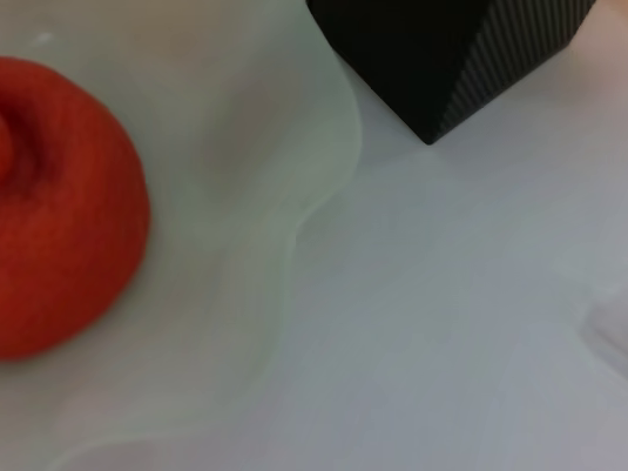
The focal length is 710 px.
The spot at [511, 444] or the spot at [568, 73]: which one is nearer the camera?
the spot at [511, 444]
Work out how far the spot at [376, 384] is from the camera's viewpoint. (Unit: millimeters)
228 millimeters
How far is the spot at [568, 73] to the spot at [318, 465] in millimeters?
173 millimeters
